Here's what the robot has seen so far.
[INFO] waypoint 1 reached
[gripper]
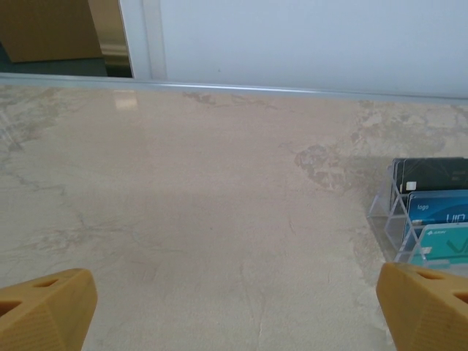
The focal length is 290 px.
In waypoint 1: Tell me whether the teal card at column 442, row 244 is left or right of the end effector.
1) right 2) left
1
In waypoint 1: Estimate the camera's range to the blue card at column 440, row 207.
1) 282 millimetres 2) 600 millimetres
1
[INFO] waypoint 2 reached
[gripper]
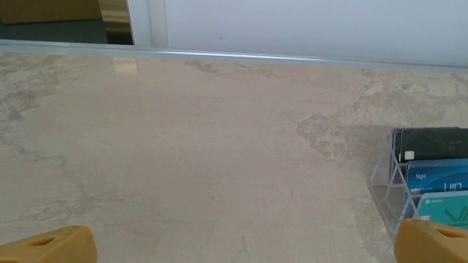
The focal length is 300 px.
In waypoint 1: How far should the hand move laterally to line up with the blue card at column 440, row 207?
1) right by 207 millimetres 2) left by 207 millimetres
1
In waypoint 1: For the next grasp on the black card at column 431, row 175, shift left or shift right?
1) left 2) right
2
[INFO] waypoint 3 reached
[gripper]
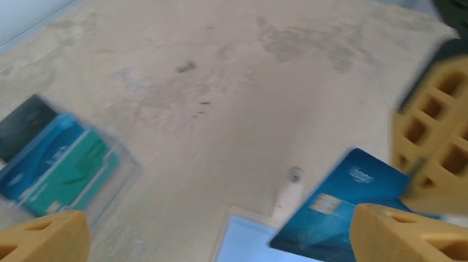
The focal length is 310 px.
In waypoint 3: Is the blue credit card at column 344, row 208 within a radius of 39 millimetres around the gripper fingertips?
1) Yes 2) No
2
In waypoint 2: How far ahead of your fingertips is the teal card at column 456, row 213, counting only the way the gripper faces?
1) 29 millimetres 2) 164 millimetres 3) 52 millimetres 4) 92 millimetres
2
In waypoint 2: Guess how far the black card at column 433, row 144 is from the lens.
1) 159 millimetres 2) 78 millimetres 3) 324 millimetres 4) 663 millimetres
3
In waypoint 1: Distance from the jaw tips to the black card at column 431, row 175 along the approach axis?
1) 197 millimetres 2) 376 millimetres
1
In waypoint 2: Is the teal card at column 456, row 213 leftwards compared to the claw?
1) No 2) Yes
1
